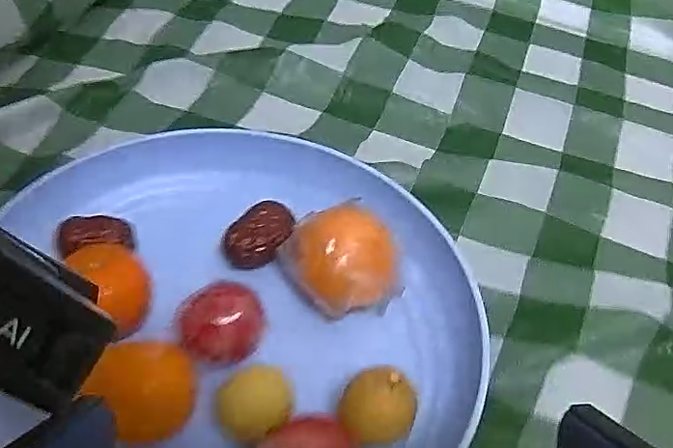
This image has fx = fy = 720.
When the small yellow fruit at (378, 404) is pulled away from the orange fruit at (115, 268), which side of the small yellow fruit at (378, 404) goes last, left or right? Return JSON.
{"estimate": "left"}

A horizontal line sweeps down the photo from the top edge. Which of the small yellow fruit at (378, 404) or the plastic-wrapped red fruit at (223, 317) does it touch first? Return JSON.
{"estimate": "the plastic-wrapped red fruit"}

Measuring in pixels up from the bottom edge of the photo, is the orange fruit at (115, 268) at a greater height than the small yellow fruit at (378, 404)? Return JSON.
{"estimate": "yes"}

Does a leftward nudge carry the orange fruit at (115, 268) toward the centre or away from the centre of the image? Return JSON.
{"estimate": "away from the centre"}

